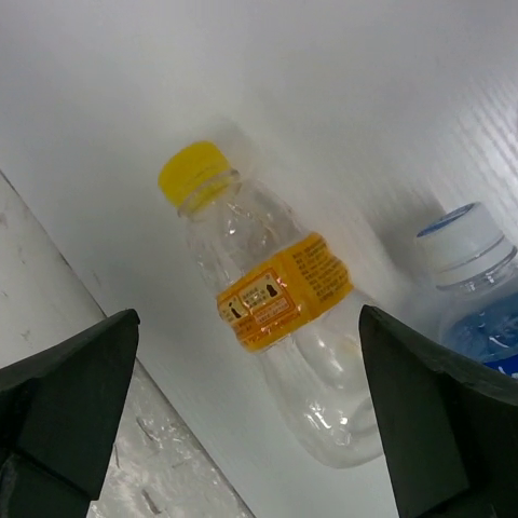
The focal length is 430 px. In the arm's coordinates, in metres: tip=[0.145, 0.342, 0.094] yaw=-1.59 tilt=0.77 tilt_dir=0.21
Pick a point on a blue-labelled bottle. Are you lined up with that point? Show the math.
Blue-labelled bottle: pixel (516, 318)
Where the gripper would land if lowered vertically: (257, 308)
Gap right in the picture: about 0.091 m
Gap up in the picture: about -0.002 m
Picture right, in the arm's axes = (cos(yaw), sin(yaw)) = (cos(-1.59), sin(-1.59)) = (-0.019, -1.000)
Picture up, in the arm's axes = (-sin(yaw), cos(yaw)) = (1.000, -0.019)
Move = gap right * picture right + gap up * picture up = 0.091 * (-0.019, -1.000) + (-0.002) * (1.000, -0.019) = (-0.004, -0.091) m
New position = tip + move = (0.145, 0.342) + (-0.004, -0.091) = (0.141, 0.251) m
Distance to move = sqrt((-0.004)^2 + (-0.091)^2) = 0.091 m
Lined up (within 0.02 m)? 0.091 >= 0.02, so no
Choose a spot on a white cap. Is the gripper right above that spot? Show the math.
White cap: pixel (463, 243)
Where the gripper would land if lowered vertically: (257, 308)
Gap right in the picture: about 0.074 m
Gap up in the picture: about 0.023 m
Picture right, in the arm's axes = (cos(yaw), sin(yaw)) = (cos(-1.59), sin(-1.59)) = (-0.019, -1.000)
Picture up, in the arm's axes = (-sin(yaw), cos(yaw)) = (1.000, -0.019)
Move = gap right * picture right + gap up * picture up = 0.074 * (-0.019, -1.000) + 0.023 * (1.000, -0.019) = (0.022, -0.074) m
New position = tip + move = (0.145, 0.342) + (0.022, -0.074) = (0.167, 0.268) m
Distance to move = sqrt(0.022^2 + (-0.074)^2) = 0.077 m
Lined up (within 0.02 m)? 0.077 >= 0.02, so no
